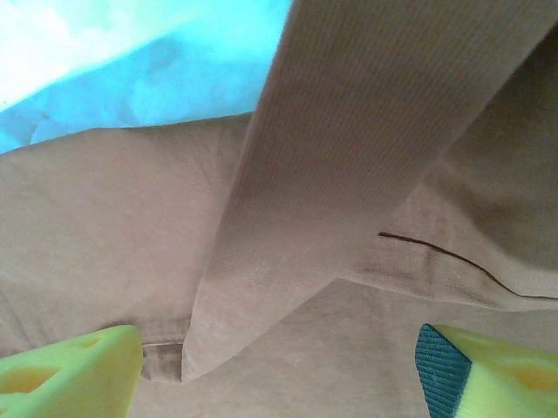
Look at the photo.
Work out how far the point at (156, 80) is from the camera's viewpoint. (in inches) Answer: Around 6.7 in.
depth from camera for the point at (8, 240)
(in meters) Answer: Roughly 0.249 m from the viewpoint.
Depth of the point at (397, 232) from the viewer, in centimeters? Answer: 15.7 cm or so.
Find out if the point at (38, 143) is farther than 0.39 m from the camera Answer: no
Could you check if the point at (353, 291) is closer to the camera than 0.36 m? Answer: yes
